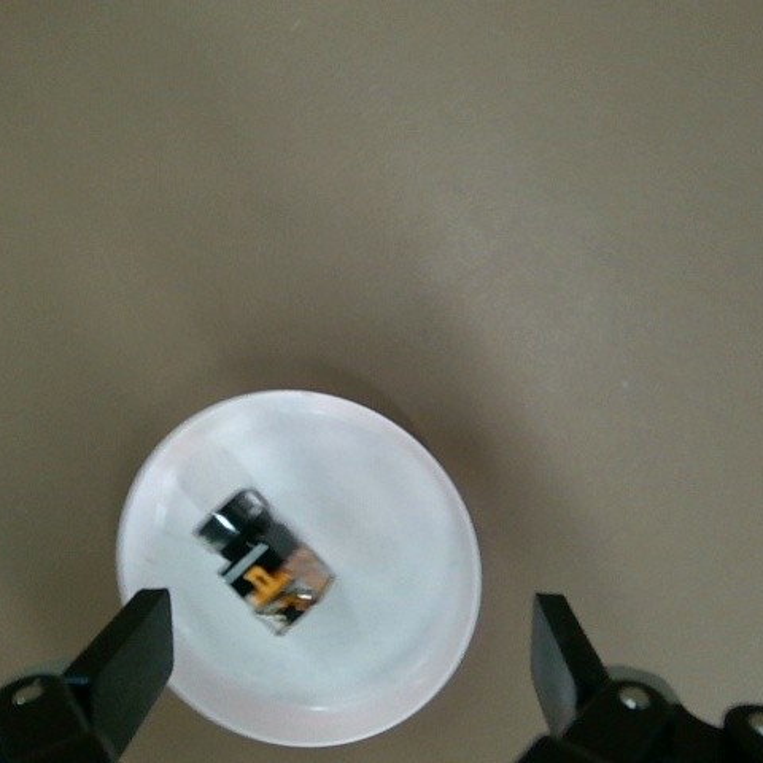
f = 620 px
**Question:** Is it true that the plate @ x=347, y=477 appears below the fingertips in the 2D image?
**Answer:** No.

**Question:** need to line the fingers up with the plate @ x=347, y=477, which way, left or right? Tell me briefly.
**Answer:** The answer is left.

